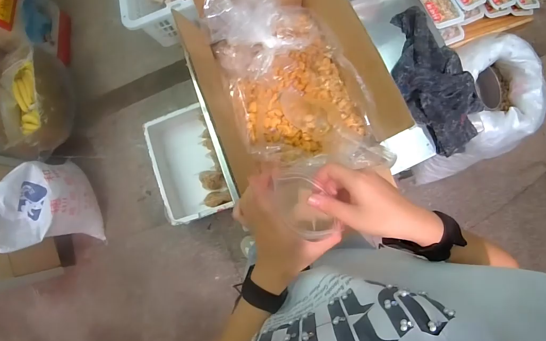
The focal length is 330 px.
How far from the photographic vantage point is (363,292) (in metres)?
0.32

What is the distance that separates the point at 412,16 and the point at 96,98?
143.1 cm

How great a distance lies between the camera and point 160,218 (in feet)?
4.68

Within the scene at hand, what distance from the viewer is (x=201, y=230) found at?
141.2cm

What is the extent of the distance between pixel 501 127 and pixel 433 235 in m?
0.59

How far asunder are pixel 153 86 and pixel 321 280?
1.42 meters

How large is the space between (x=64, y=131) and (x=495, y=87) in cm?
162.8

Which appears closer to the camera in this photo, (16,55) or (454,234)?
(454,234)

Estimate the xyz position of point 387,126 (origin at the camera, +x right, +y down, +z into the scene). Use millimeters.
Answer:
(181, -66, 494)

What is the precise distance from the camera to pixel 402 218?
322mm

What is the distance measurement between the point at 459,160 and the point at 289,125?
71.7 centimetres

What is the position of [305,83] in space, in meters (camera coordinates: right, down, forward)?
(0.067, -0.176, 0.654)

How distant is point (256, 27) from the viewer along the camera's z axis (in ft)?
1.67

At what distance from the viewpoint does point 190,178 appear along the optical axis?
1335 millimetres

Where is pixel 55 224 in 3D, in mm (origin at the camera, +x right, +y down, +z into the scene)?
(-859, 246, 1093)

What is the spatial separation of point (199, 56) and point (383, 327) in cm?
44.1

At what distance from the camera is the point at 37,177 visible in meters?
1.05

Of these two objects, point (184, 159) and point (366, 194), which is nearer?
point (366, 194)

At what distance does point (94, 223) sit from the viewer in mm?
1299

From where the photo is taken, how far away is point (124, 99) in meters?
1.45
